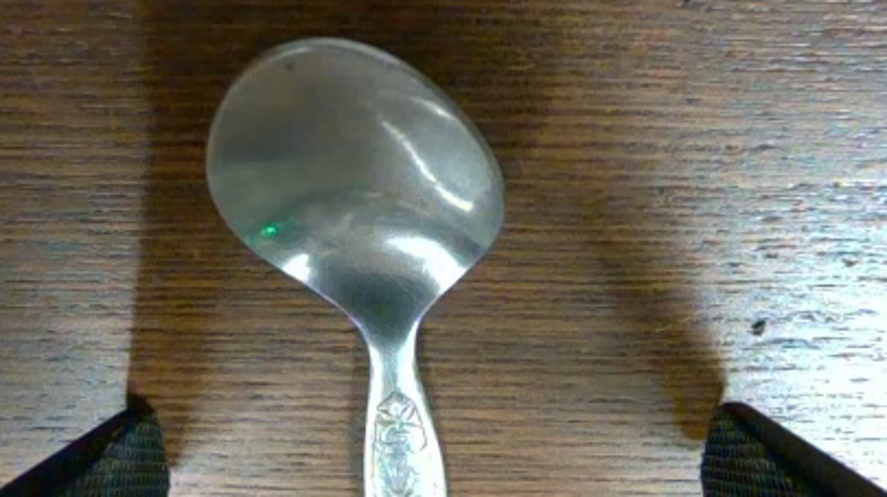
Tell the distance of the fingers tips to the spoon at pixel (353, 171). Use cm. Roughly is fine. 4
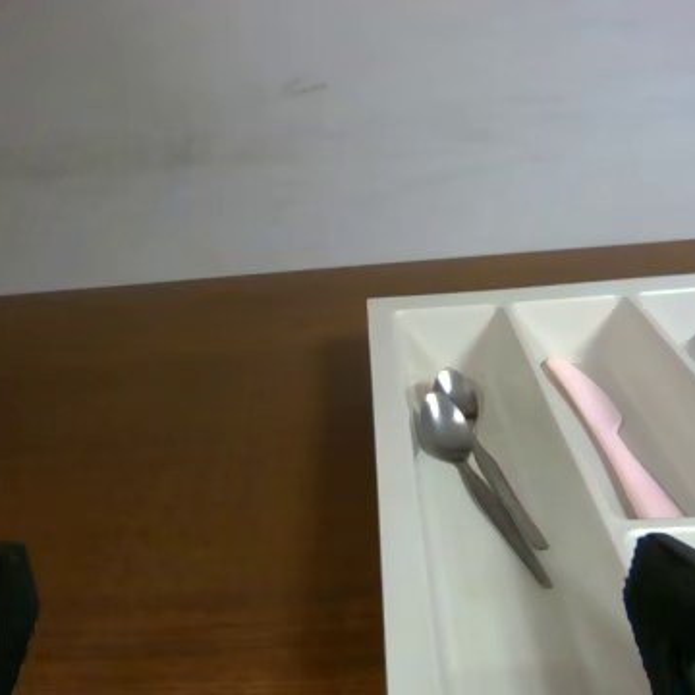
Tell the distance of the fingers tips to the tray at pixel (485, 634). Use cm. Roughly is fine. 20
